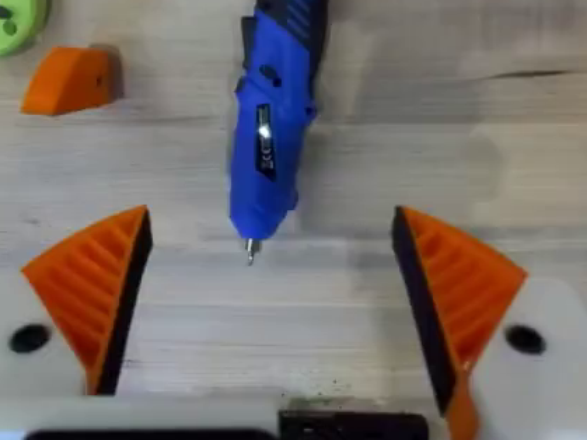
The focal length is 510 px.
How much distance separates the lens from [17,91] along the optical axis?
1.213 ft

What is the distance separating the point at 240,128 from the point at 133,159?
0.098 metres

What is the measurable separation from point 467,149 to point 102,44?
10.78 inches

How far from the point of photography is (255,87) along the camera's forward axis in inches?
12.93

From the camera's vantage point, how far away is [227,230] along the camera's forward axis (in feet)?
1.310

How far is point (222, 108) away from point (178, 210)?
8.7cm

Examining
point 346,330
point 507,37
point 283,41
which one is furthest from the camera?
point 346,330

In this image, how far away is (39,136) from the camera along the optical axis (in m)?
0.380

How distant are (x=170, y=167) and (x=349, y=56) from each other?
155mm

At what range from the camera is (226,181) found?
387 millimetres

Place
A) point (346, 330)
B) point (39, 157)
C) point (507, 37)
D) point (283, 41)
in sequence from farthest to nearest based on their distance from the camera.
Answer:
point (346, 330) > point (39, 157) > point (507, 37) > point (283, 41)

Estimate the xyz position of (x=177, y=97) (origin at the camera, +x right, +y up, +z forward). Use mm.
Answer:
(-85, 90, 369)

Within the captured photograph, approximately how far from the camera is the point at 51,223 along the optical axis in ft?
1.315

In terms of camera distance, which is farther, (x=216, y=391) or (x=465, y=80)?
(x=216, y=391)

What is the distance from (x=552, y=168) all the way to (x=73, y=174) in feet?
1.174

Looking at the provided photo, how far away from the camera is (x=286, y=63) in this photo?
32.3 centimetres

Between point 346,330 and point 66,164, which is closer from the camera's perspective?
point 66,164

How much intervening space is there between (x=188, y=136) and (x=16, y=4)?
14.4 cm

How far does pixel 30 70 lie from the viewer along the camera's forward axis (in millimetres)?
365

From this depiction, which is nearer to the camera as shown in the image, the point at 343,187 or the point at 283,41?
the point at 283,41

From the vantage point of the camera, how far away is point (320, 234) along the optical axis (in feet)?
1.308

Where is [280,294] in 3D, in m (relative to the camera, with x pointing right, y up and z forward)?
(-0.011, -0.060, 0.415)

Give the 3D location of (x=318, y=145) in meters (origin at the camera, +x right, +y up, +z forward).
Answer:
(0.018, 0.055, 0.377)
